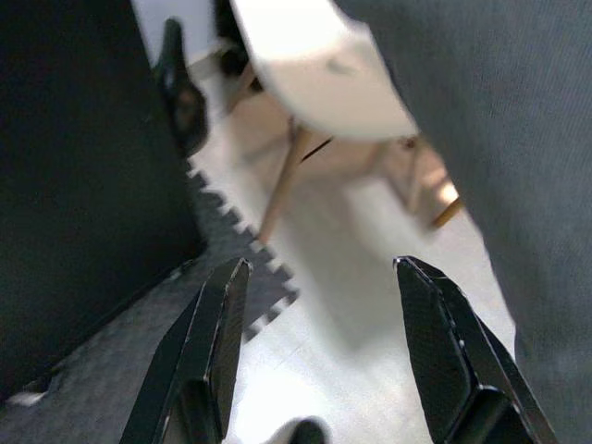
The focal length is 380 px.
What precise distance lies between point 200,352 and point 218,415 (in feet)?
0.051

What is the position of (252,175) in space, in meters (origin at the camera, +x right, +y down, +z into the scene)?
(-0.114, -0.110, 0.904)

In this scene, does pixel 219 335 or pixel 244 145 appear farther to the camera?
pixel 244 145

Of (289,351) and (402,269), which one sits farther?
(289,351)

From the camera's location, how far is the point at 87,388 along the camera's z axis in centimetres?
65.9

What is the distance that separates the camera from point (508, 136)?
153 mm

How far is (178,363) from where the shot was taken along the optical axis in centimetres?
7.1

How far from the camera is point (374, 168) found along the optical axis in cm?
93.3

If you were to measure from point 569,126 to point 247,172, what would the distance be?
80.5 centimetres

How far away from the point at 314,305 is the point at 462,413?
73.2 centimetres

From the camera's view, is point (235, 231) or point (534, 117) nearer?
point (534, 117)

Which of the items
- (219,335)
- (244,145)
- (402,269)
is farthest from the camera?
(244,145)

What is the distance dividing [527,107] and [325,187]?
75.8 cm

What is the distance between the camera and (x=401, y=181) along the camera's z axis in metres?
0.918

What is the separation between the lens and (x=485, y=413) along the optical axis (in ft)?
0.226

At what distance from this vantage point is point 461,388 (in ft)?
0.234

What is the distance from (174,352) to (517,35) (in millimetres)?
156

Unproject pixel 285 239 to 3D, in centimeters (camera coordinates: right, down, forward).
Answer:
(-3.2, 4.0, 83.9)

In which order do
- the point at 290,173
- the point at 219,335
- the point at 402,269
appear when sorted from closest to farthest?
the point at 219,335, the point at 402,269, the point at 290,173

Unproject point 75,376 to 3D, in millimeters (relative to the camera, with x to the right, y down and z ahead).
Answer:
(-398, 275, 665)

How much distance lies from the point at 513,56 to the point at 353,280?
697 mm

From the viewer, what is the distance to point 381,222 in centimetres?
87.0

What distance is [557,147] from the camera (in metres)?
0.142
